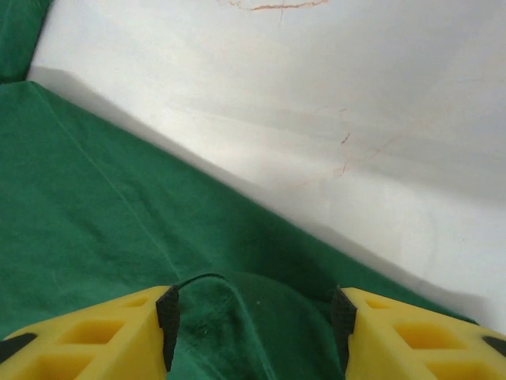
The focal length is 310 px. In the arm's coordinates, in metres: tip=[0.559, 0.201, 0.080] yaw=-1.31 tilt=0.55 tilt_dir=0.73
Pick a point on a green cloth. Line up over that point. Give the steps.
Green cloth: at (107, 218)
Where the gripper would land: (286, 263)
Error right in the image: about -0.099 m
Error up in the image: about 0.019 m
Image right, in the arm's axes = (cos(yaw), sin(yaw)) = (cos(-1.31), sin(-1.31)) = (0.258, -0.966)
Image up, in the arm's axes = (-sin(yaw), cos(yaw)) = (0.966, 0.258)
Move = error right * image right + error up * image up = -0.099 * (0.258, -0.966) + 0.019 * (0.966, 0.258) = (-0.007, 0.101) m
Target = tip + move = (0.559, 0.201) + (-0.007, 0.101) = (0.552, 0.302) m
Distance to move = sqrt((-0.007)^2 + 0.101^2) = 0.101 m
Lined up already (within 0.02 m)? 0.101 >= 0.02, so no
